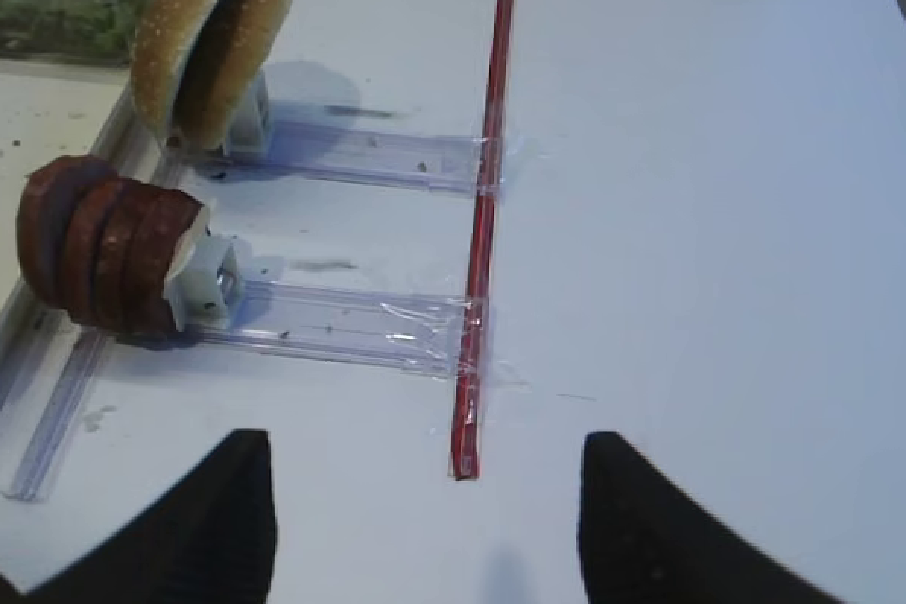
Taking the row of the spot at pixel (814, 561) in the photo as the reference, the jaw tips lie above it.
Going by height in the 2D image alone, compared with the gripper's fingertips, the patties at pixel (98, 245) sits higher.
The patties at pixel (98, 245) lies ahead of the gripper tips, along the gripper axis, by 17.8 centimetres.
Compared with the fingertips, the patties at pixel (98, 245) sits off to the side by 12.7 centimetres left.
